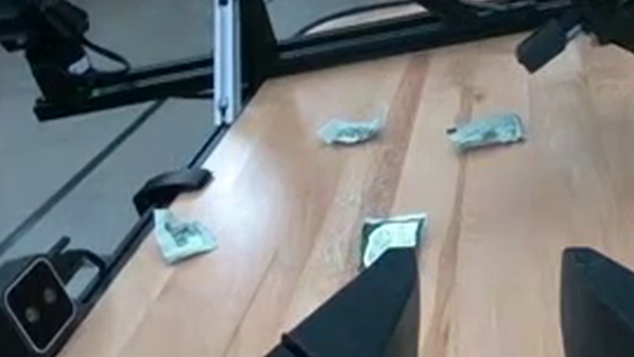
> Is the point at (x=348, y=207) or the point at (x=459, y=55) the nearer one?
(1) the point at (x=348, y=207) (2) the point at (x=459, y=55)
(1) the point at (x=348, y=207)
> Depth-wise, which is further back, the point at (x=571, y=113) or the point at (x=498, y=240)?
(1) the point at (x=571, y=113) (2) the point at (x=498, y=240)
(1) the point at (x=571, y=113)
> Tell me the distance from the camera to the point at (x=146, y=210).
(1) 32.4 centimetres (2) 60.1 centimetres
(2) 60.1 centimetres
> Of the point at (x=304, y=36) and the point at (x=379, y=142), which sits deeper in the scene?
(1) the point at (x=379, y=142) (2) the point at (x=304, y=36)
(2) the point at (x=304, y=36)
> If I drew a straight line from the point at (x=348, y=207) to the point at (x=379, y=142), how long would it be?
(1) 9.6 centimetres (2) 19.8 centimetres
(1) 9.6 centimetres
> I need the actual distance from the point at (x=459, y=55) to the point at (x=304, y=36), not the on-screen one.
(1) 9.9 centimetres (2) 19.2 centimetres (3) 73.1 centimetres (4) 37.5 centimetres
(2) 19.2 centimetres
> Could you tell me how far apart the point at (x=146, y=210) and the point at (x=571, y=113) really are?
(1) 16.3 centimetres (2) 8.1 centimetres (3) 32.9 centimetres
(3) 32.9 centimetres
